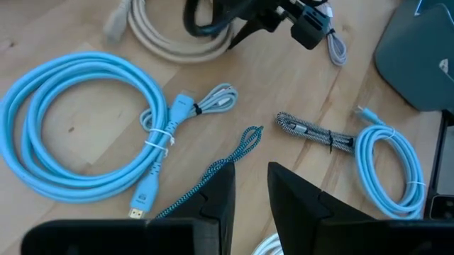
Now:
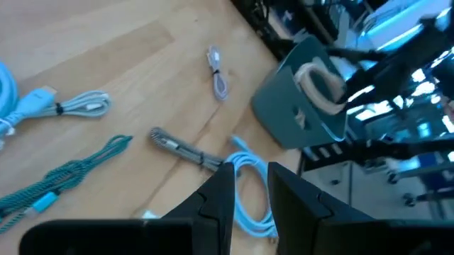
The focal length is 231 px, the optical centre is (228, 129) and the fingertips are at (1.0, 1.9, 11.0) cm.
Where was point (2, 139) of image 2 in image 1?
[166, 147]
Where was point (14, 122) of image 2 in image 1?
[172, 131]
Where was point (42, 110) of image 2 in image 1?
[187, 115]
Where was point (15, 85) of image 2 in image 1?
[163, 95]
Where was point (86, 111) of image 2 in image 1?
[219, 107]
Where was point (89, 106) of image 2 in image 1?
[220, 102]
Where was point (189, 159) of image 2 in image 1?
[318, 141]
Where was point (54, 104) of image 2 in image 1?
[193, 106]
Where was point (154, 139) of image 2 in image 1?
[282, 125]
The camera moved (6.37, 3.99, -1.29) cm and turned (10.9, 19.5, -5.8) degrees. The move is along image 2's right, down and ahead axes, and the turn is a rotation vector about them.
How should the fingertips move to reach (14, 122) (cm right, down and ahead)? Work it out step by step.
In image 1: (172, 131)
Lens distortion: small
With the camera's turn undone = (172, 131) rotated by (-10.9, -19.5, 5.8) degrees = (73, 169)
Disparity in x = 73 − 14 = 59 px
Pixels from centre = 73 − 228 = -155 px
Depth = (focal length × move right − pixels from centre × move ahead) ÷ disparity = (231 × 6.37 − (-155) × (-1.29)) ÷ 59 = (1471.47 − 199.95) ÷ 59 = 1271.52 ÷ 59 = 21.6 cm
Right of the camera ≈ -20.4 cm
Down from the camera ≈ -0.7 cm
Offset = (right, down, depth) − fingertips = (-20.4, -0.7, 21.6) − (1.0, 1.9, 11.0) = (-21.4, -2.6, 10.6) cm
Would closing now pinch that exact spot? no
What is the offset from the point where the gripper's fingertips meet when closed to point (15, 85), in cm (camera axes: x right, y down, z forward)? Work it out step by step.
In image 1: (163, 95)
Lens distortion: small
With the camera's turn undone = (163, 95) rotated by (-10.9, -19.5, 5.8) degrees = (69, 126)
Disparity in x = 69 − 15 = 54 px
Pixels from centre = 69 − 228 = -159 px
Depth = (focal length × move right − pixels from centre × move ahead) ÷ disparity = (231 × 6.37 − (-159) × (-1.29)) ÷ 54 = (1471.47 − 205.11) ÷ 54 = 1266.36 ÷ 54 = 23.5 cm
Right of the camera ≈ -22.1 cm
Down from the camera ≈ -4.6 cm
Offset = (right, down, depth) − fingertips = (-22.1, -4.6, 23.5) − (1.0, 1.9, 11.0) = (-23.1, -6.5, 12.5) cm
Would closing now pinch that exact spot? no
